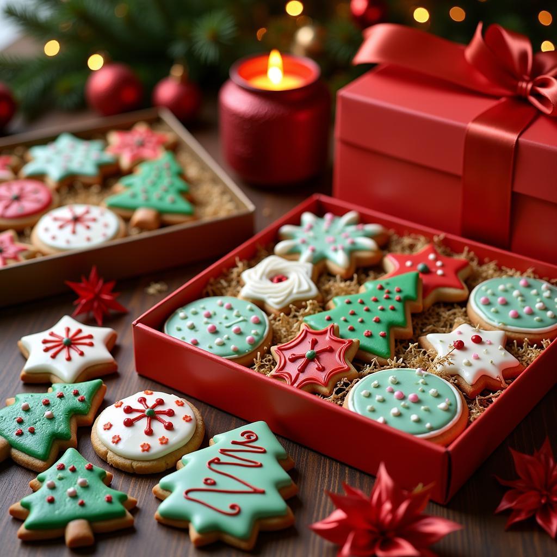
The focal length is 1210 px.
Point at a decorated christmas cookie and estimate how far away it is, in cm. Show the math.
Pixel: (229, 488)
Edge pixels: (158, 520), (292, 460)
Size in pixels = √((292 − 158)² + (520 − 460)²) = 147 px
True size ≈ 8.2 cm
Depth = focal length × true size / size in pixels = 1210 × 8.2 / 147 = 67.5 cm
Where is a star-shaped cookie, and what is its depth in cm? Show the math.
Pixel: (475, 357)
Edge pixels: (421, 336), (516, 375)
Size in pixels = √((516 − 421)² + (375 − 336)²) = 103 px
True size ≈ 6.3 cm
Depth = focal length × true size / size in pixels = 1210 × 6.3 / 103 = 74.0 cm
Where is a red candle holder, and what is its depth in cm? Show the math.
Pixel: (274, 121)
Edge pixels: (265, 54), (280, 184)
Size in pixels = √((280 − 265)² + (184 − 54)²) = 131 px
True size ≈ 10.2 cm
Depth = focal length × true size / size in pixels = 1210 × 10.2 / 131 = 94.2 cm
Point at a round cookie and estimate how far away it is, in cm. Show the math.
Pixel: (411, 403)
Edge pixels: (352, 389), (466, 418)
Size in pixels = √((466 − 352)² + (418 − 389)²) = 118 px
True size ≈ 6.9 cm
Depth = focal length × true size / size in pixels = 1210 × 6.9 / 118 = 70.8 cm
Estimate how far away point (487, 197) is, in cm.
83.1
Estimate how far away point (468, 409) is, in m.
0.717
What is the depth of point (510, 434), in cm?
72.6
